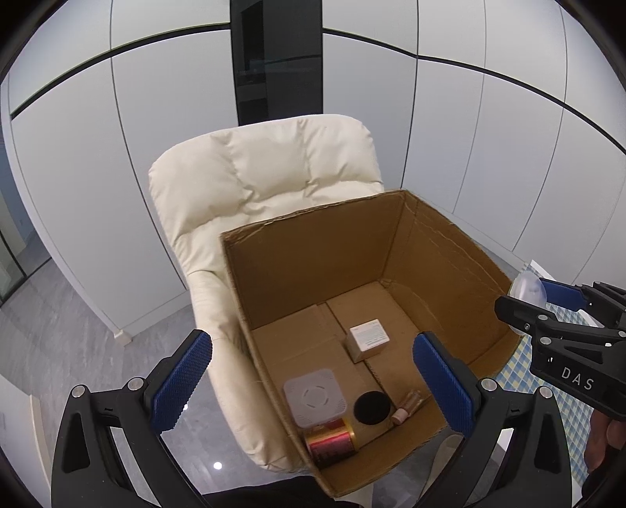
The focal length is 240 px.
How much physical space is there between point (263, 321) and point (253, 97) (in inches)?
28.01

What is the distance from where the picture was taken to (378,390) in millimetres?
335

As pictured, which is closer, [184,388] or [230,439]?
[184,388]

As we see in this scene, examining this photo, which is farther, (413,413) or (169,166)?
(169,166)

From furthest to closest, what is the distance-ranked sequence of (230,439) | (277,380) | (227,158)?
1. (230,439)
2. (227,158)
3. (277,380)

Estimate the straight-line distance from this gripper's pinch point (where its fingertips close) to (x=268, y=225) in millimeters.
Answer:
179

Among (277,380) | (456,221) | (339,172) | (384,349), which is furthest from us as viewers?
(456,221)

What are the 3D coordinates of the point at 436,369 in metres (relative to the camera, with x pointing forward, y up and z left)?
(0.080, -0.042, -0.050)

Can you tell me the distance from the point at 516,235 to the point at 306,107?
4.257 ft

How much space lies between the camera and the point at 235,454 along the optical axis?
21.38 inches

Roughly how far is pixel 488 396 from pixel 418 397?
1.043ft

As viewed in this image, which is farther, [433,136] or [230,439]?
[433,136]

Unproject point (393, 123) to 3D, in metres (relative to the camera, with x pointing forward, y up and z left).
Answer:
(1.144, 0.807, -0.467)

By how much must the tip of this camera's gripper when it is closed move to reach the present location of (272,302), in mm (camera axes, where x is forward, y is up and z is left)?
(251, -27, 63)

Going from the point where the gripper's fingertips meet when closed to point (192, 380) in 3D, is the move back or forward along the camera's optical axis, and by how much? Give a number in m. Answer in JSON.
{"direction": "back", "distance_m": 0.049}

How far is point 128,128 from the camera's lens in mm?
451

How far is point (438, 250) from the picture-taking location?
13.24 inches

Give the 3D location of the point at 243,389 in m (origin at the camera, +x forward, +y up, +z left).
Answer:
(0.242, -0.144, 0.079)

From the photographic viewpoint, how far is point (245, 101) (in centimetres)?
64.0

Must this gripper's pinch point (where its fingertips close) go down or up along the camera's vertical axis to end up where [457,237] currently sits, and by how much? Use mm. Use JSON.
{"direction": "up", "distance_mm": 72}

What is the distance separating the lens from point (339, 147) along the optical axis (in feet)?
1.620

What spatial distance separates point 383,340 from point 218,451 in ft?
2.154

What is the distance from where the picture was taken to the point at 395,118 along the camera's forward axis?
44.53 inches

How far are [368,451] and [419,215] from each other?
1.131ft

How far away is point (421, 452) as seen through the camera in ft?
1.741

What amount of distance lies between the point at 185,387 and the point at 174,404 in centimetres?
1.0

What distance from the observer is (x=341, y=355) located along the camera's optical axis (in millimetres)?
375
